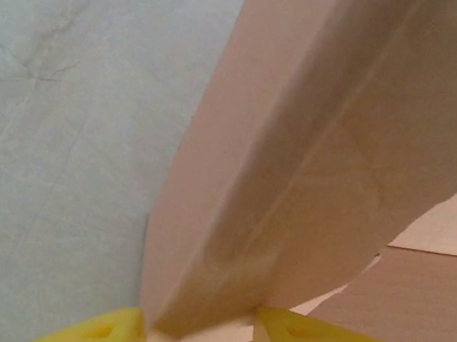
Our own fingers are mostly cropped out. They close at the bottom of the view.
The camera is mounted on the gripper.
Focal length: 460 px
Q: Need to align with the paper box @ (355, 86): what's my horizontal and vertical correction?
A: 0.016 metres right / 0.058 metres up
